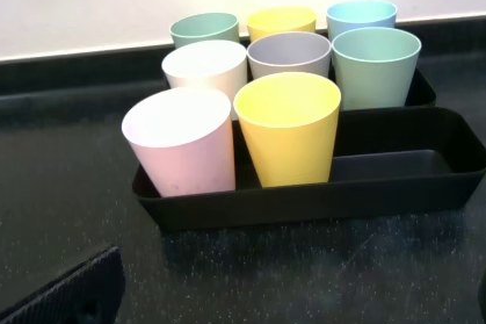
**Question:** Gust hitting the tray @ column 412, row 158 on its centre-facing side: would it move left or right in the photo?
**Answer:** right

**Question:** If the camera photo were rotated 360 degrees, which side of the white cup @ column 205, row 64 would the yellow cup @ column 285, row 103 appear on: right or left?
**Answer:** right

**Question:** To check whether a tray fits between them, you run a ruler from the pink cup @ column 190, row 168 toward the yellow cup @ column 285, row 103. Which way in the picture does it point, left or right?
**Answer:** right

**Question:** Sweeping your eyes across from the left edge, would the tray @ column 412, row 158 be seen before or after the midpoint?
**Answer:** after

